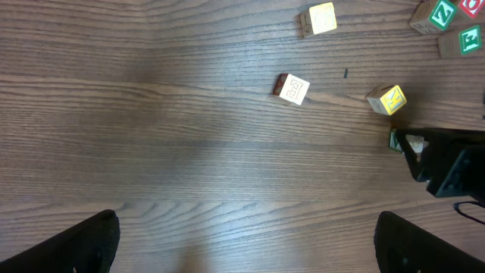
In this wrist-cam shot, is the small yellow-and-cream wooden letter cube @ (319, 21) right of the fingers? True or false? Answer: True.
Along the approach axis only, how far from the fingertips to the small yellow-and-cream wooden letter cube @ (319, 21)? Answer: Estimated 9.6 in.
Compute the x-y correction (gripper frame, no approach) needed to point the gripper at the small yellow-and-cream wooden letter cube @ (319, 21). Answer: The gripper should go 3.5 in to the right and 2.7 in up.
